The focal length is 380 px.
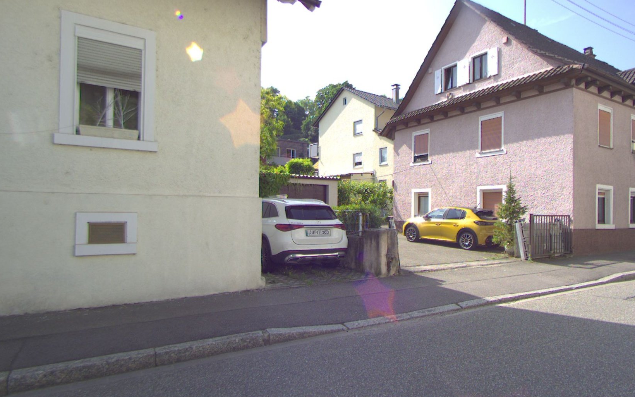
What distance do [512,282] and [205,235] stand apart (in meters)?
6.30

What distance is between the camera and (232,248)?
6.68 m

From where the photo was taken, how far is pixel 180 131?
6322 mm

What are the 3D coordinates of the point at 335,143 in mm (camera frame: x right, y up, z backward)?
(1668, 4902, -35284)

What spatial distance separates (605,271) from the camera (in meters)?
9.28

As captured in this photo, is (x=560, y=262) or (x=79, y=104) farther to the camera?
(x=560, y=262)

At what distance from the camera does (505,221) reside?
12055mm

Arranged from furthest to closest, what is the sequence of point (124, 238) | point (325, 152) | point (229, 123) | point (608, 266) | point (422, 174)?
point (325, 152)
point (422, 174)
point (608, 266)
point (229, 123)
point (124, 238)

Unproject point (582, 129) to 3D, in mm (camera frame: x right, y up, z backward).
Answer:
(8869, 2214, -12606)

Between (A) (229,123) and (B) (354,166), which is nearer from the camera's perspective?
(A) (229,123)

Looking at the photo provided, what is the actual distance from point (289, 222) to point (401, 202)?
11603mm

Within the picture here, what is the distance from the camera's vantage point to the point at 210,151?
21.5 ft

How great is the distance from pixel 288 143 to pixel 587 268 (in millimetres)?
47073

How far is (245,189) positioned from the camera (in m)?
6.84

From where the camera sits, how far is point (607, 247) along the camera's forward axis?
43.9 ft

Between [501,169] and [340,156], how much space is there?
2125 centimetres

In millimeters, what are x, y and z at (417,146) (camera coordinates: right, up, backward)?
(4721, 2333, -17821)

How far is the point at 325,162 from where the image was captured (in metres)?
36.5

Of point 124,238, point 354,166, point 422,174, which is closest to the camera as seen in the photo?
point 124,238

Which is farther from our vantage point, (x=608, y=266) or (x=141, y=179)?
(x=608, y=266)

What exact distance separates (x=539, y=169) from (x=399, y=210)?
7.07 meters

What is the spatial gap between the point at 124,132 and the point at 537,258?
35.6 feet

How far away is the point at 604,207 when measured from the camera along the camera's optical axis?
13.5 meters
